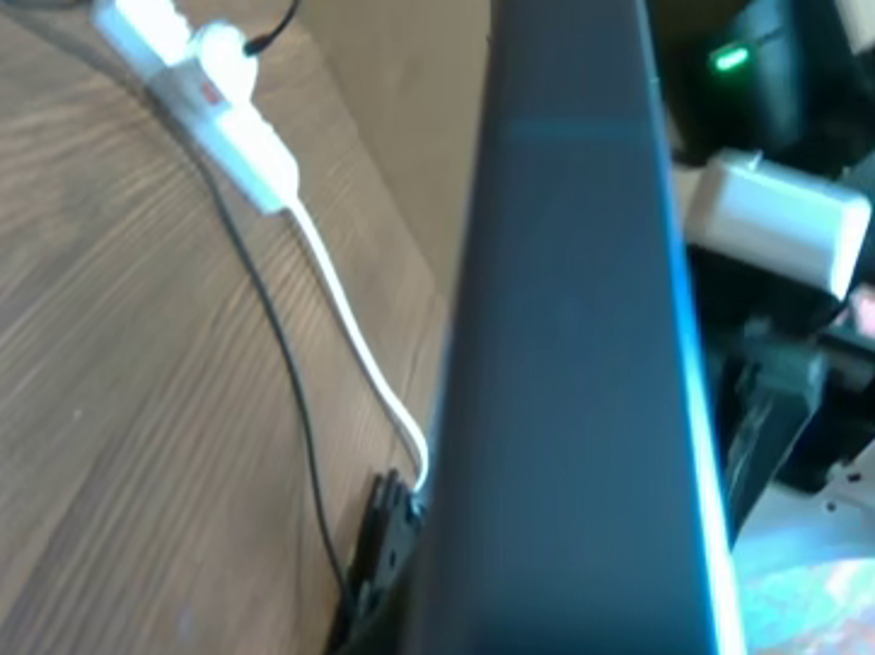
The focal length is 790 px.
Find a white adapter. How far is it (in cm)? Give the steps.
Pixel: (199, 71)
Edge pixels: (175, 118), (245, 55)
Size in pixels = √((245 − 175)² + (118 − 55)²) = 94 px
Actual size ≈ 6.8 cm
Depth = focal length × actual size / size in pixels = 790 × 6.8 / 94 = 57.1 cm
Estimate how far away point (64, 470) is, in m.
0.358
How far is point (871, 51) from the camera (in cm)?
32.1
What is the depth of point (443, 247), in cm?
103.0
